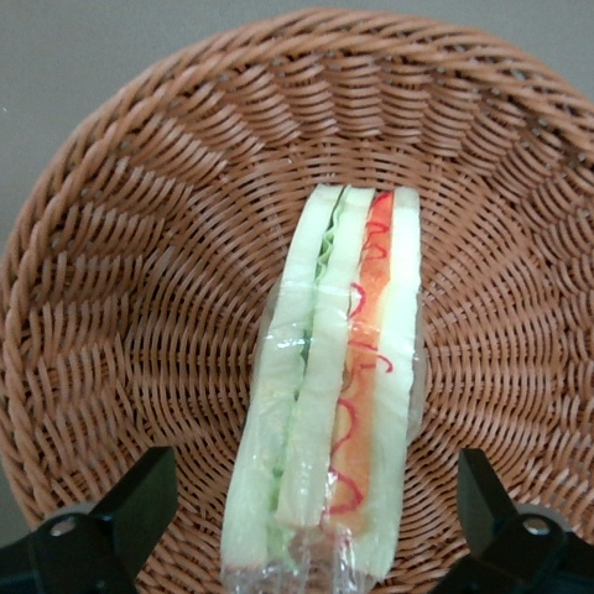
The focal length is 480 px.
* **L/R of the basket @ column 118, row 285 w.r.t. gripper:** left
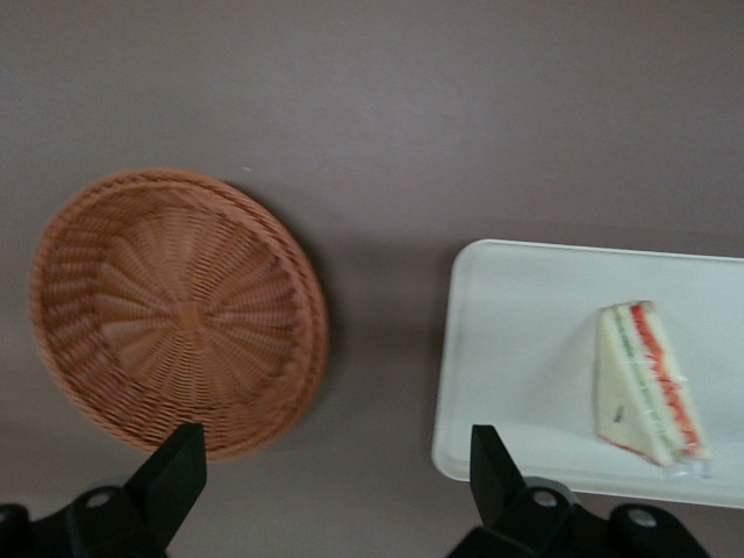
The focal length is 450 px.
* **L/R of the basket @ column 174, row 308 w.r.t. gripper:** left
